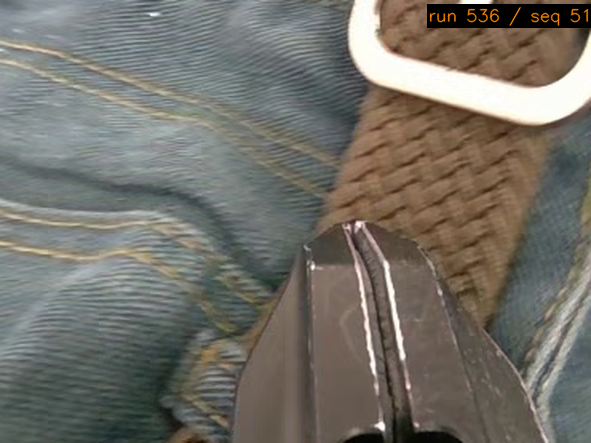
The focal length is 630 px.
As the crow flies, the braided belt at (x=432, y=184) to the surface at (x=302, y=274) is 3.2 cm.
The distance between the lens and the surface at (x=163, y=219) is 10.1 cm.
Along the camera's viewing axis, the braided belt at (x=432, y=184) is 9.6 cm out.
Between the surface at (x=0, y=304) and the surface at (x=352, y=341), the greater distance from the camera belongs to the surface at (x=0, y=304).
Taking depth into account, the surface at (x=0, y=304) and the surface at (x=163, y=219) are 2.8 cm apart.
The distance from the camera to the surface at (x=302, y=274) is 7.4 cm.
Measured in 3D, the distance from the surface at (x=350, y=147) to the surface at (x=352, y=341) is 4.5 cm.
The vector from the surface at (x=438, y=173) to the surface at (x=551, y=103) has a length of 1.9 cm.
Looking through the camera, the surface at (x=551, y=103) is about 8.8 cm away.
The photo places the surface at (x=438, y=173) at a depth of 9.6 cm.
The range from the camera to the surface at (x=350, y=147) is 10.3 cm.
